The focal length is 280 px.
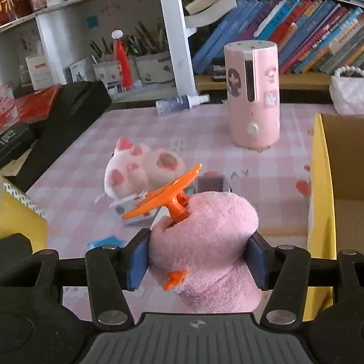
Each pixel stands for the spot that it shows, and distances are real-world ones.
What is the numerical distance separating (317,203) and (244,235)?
140mm

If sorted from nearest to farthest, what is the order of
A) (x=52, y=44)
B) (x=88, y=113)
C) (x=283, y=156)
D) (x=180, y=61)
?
(x=283, y=156), (x=180, y=61), (x=88, y=113), (x=52, y=44)

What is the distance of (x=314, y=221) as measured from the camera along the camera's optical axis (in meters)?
0.24

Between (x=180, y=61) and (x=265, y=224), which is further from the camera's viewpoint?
(x=180, y=61)

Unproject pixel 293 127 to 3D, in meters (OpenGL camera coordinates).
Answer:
(0.207, 0.100, -0.500)

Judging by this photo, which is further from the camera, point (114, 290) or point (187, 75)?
point (187, 75)

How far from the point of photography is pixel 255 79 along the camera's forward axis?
1.263 ft

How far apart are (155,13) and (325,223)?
851 millimetres

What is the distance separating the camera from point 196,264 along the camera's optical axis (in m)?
0.12

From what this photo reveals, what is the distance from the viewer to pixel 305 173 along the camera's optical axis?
1.275ft

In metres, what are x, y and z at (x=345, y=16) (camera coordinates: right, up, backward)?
(0.374, 0.378, -0.499)

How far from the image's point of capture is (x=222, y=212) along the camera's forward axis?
125 millimetres

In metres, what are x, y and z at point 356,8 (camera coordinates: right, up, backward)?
(0.400, 0.395, -0.477)

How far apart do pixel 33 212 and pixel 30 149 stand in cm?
48.0

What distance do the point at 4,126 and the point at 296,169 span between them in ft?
2.20

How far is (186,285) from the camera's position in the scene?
0.12 metres

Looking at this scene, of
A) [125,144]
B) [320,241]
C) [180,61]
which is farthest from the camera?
[180,61]

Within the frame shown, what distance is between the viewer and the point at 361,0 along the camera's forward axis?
472 millimetres

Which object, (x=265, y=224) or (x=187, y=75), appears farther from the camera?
(x=187, y=75)

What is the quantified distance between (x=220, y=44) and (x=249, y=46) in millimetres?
284

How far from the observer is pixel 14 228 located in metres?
0.15

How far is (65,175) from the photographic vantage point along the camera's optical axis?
0.49m

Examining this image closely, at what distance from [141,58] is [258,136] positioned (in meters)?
0.50
